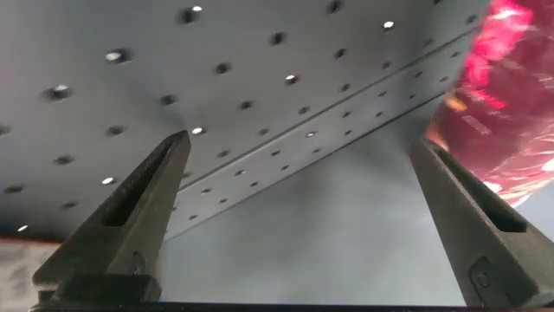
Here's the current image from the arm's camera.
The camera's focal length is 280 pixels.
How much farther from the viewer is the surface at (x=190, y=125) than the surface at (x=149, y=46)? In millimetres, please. around 36 mm
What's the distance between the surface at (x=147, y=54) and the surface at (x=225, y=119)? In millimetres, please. around 48 mm
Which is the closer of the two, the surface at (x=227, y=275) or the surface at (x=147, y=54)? the surface at (x=147, y=54)
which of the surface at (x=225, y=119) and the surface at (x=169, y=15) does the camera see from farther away the surface at (x=225, y=119)
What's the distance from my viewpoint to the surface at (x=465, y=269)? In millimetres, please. around 91 mm
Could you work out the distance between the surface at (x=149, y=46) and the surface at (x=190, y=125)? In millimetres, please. around 42 mm
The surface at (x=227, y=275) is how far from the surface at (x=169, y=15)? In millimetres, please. around 160 mm
